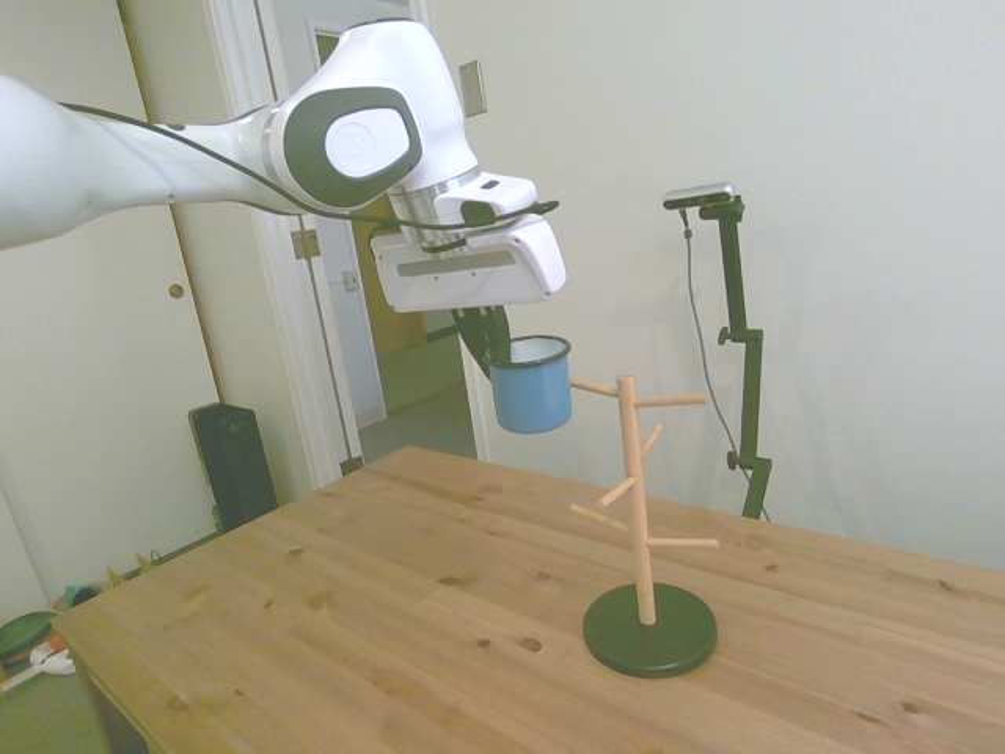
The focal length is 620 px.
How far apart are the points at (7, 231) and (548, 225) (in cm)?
38.7
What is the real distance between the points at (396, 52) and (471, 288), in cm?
20.7
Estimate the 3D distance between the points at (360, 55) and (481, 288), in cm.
21.6
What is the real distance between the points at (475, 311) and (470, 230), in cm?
10.0
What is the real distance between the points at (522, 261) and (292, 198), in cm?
19.7
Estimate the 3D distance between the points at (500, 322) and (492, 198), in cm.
13.8
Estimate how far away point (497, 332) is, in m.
0.621
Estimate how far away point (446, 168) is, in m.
0.530
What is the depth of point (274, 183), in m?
0.499
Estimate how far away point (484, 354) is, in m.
0.643
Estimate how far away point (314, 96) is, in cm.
45.4
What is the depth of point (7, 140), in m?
0.348
